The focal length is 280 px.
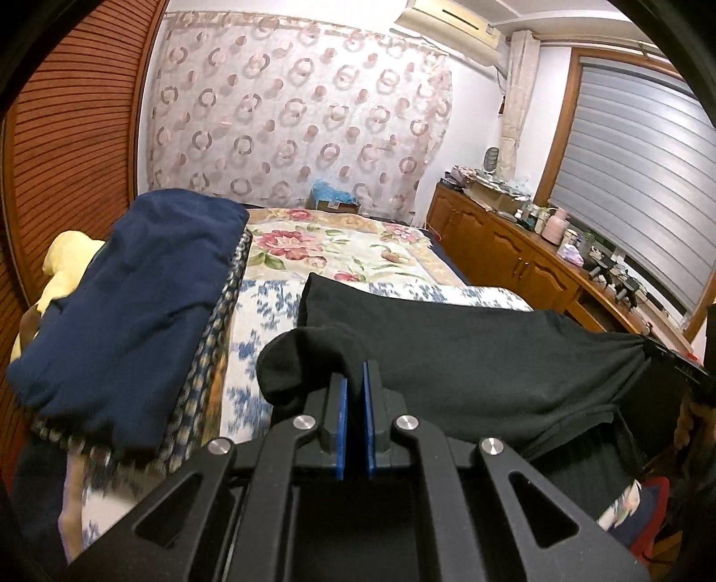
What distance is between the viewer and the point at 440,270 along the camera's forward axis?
1.192m

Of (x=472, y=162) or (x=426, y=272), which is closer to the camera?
(x=426, y=272)

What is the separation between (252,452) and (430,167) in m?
2.377

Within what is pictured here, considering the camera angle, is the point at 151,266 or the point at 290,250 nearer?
the point at 151,266

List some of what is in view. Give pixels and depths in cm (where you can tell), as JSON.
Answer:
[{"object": "folded navy garment", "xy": [129, 314], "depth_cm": 15.1}, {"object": "black garment", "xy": [470, 357]}]

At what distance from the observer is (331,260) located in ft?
3.350

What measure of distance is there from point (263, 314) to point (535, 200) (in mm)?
2077

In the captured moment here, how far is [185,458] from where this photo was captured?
4.32 inches

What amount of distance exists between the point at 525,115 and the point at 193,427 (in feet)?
8.219

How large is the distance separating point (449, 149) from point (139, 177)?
2.505 m

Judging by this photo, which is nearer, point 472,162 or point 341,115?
point 341,115

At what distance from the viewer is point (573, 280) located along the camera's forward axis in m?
1.039

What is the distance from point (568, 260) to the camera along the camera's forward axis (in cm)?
116.5

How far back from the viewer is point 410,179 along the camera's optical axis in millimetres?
2032

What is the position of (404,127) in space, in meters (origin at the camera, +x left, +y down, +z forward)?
(-0.375, -1.284, 1.777)

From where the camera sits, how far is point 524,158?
1.664 metres

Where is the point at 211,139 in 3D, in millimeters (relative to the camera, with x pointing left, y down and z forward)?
(1004, -1104, 1493)

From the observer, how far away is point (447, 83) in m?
1.596
